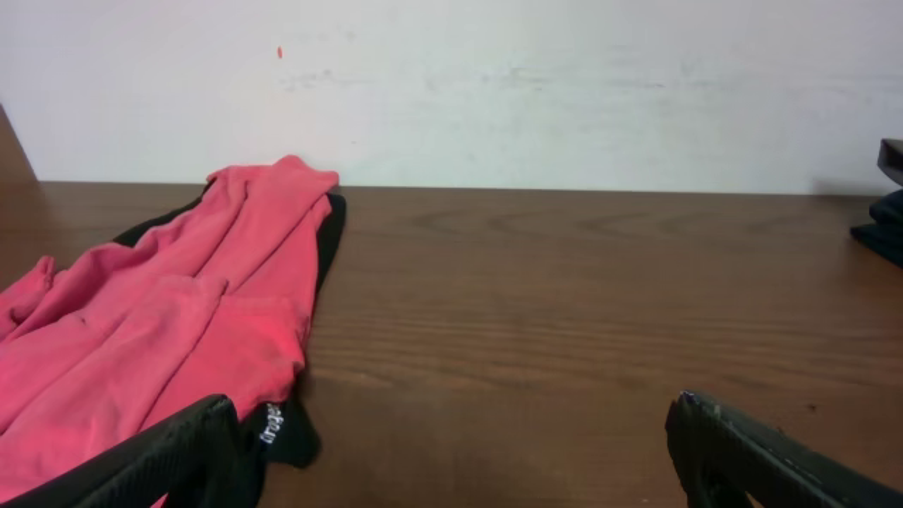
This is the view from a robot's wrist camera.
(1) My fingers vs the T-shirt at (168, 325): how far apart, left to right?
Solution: left: 20.5 cm
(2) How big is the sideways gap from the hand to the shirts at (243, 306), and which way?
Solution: left: 16.2 cm
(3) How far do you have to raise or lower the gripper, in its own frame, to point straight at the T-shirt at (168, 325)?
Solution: down: 11.7 cm
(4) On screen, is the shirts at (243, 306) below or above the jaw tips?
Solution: above
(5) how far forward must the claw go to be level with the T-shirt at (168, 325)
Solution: about 19.9 cm
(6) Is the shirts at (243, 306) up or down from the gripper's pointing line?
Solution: down
